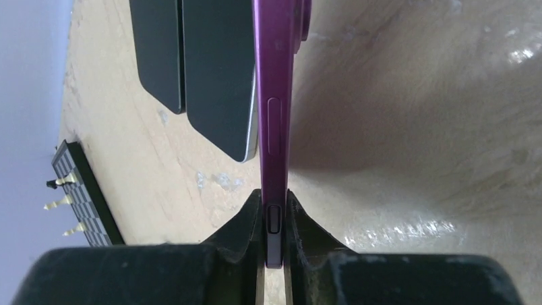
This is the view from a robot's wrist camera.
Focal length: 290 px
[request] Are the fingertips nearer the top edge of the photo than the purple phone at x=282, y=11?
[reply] No.
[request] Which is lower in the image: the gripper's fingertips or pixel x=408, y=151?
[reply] The gripper's fingertips.
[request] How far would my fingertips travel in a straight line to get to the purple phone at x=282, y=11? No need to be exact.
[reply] 11cm.
